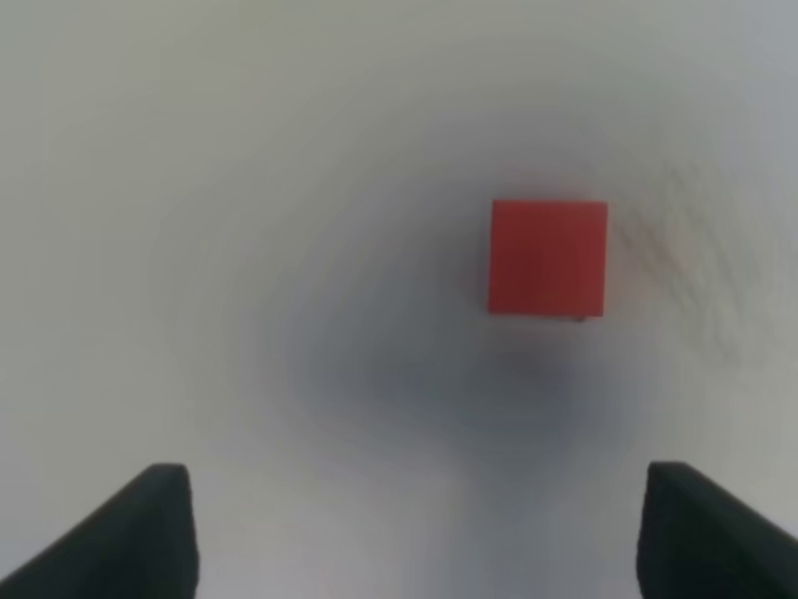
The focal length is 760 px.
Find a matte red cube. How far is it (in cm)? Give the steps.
Position in the image: (549, 257)
Edges: (546, 317), (550, 199)
Apparent size = sqrt((550 - 546)**2 + (317 - 199)**2) = 118 px
Actual size ~ 4.2 cm
Depth = focal length * actual size / apparent size = 760 * 4.2 / 118 = 27.1 cm
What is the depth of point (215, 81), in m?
0.34
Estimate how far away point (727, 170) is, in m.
0.31
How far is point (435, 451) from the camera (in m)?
0.32
